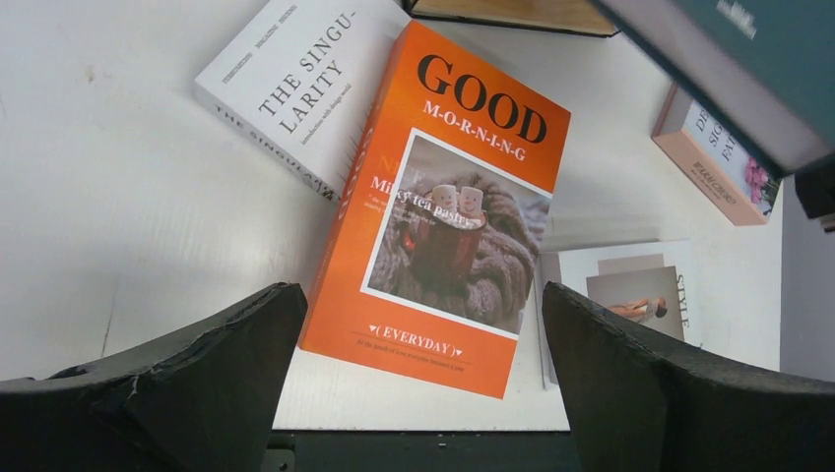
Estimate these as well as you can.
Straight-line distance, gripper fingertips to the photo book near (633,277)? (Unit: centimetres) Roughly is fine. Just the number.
42
